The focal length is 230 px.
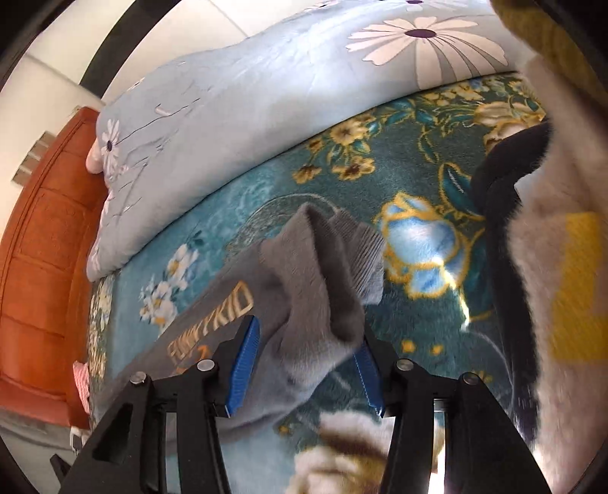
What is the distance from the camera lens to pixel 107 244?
0.443 m

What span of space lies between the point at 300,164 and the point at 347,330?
0.200 m

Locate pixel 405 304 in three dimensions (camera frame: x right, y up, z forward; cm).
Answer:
(6.8, -2.9, 14.3)

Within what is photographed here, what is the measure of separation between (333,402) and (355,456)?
48mm

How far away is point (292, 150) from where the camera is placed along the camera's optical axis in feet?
0.849

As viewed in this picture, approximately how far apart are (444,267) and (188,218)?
1.180ft

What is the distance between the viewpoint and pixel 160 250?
14.84 inches

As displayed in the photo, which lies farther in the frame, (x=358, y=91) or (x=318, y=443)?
(x=358, y=91)

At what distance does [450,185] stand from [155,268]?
1.489ft

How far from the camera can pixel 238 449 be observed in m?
0.167

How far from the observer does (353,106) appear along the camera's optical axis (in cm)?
20.8

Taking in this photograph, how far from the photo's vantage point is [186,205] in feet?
1.105

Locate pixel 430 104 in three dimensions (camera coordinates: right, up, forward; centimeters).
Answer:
(13.2, 16.3, 17.6)

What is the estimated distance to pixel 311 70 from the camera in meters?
0.235

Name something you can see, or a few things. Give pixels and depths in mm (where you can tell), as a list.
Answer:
- ribbed cuff (366, 258): 132 mm
- gold lettering (213, 323)

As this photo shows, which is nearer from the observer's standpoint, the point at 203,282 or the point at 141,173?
the point at 203,282

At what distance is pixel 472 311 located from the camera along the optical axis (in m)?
0.116

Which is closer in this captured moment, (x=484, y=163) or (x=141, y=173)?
(x=484, y=163)
